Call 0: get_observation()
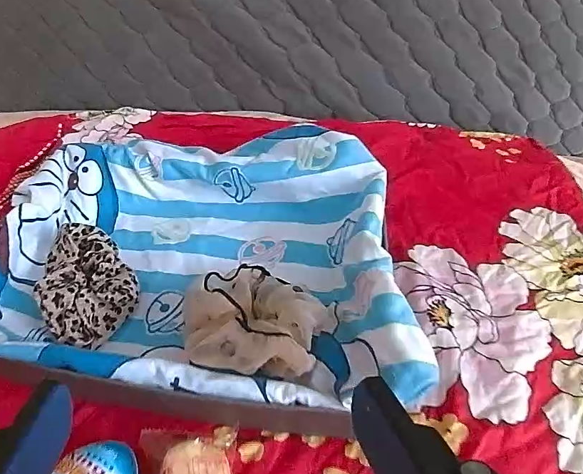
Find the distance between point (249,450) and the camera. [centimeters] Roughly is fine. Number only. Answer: 23
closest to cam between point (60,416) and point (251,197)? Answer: point (60,416)
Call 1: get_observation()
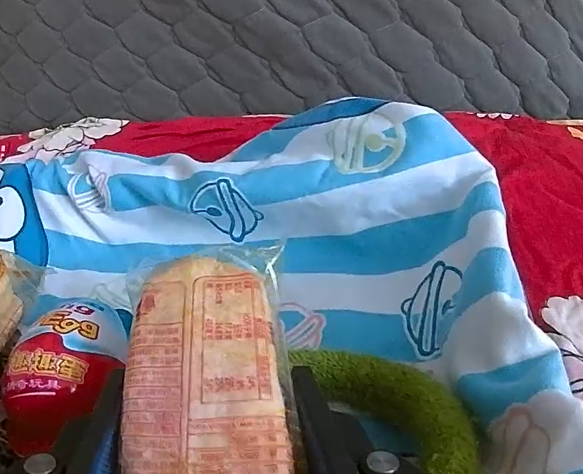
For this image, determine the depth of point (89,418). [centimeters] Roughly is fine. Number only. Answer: 8
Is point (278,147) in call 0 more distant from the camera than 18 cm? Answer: Yes
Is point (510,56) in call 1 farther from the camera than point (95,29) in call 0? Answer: No
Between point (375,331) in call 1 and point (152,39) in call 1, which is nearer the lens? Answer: point (375,331) in call 1
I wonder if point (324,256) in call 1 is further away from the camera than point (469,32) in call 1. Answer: No
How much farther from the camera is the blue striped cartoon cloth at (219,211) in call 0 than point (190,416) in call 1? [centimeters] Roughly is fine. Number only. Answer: 30
